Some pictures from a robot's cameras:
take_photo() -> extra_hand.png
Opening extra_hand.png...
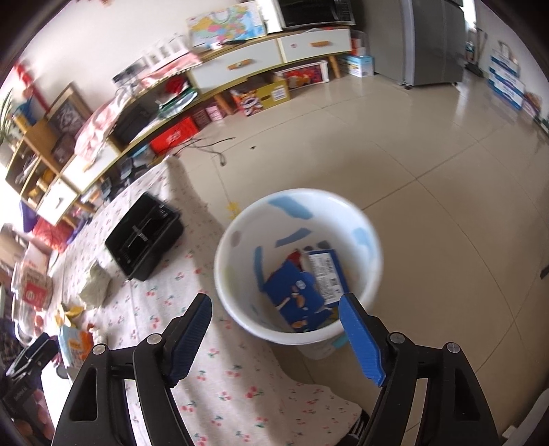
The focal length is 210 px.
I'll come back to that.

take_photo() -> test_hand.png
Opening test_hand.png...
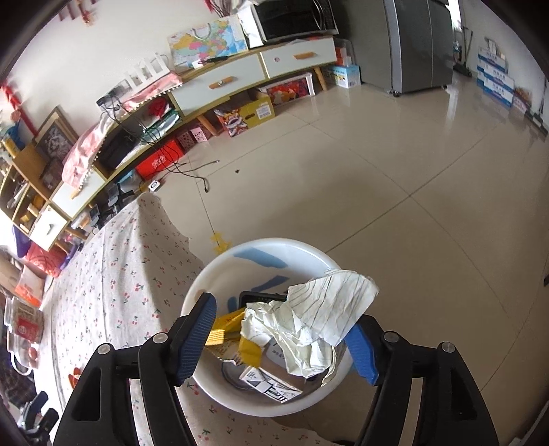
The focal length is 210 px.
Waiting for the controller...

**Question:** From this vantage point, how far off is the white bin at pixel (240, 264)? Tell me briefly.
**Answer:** Roughly 25.5 cm from the viewpoint.

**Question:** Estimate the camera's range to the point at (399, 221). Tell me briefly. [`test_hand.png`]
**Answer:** Somewhere near 53.4 cm.

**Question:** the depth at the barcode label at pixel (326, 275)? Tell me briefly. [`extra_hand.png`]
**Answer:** It's roughly 31.4 cm from the lens.

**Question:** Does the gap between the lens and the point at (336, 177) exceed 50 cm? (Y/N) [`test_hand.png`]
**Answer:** Y

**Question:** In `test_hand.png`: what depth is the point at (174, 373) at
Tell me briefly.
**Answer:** I'd say 5.8 cm.

